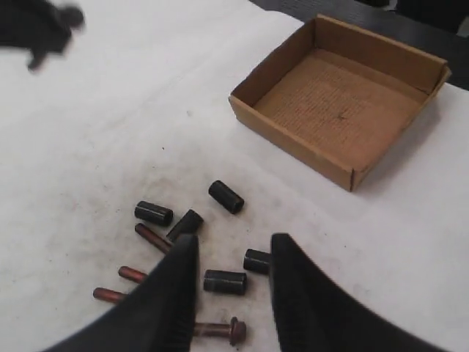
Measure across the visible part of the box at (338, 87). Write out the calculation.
Actual size ≈ 15.9 cm
Edge pixels: (285, 150), (383, 36)
Apparent size = √((383 - 285)² + (150 - 36)²) = 150 px
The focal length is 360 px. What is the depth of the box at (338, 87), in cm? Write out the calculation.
Distance from the camera = focal length × actual size / apparent size = 360 × 15.9 / 150 = 38.2 cm
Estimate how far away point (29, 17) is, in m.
0.23
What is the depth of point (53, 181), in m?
0.41
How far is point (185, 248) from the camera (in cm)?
10.2
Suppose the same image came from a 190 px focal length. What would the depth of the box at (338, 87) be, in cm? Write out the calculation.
Distance from the camera = focal length × actual size / apparent size = 190 × 15.9 / 150 = 20.1 cm
